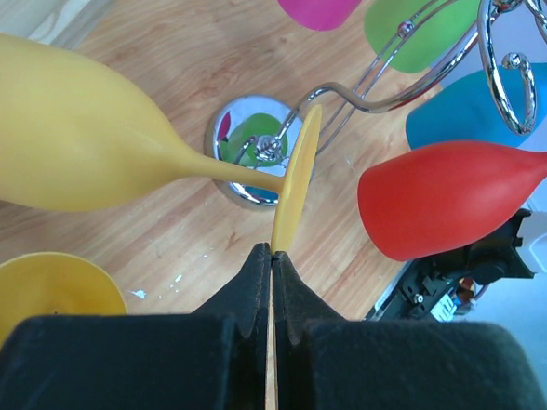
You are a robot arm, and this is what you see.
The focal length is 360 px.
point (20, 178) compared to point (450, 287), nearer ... point (20, 178)
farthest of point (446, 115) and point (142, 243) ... point (142, 243)
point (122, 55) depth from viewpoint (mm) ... 402
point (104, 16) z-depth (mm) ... 398
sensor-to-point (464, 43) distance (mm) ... 212
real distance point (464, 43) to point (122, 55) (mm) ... 346
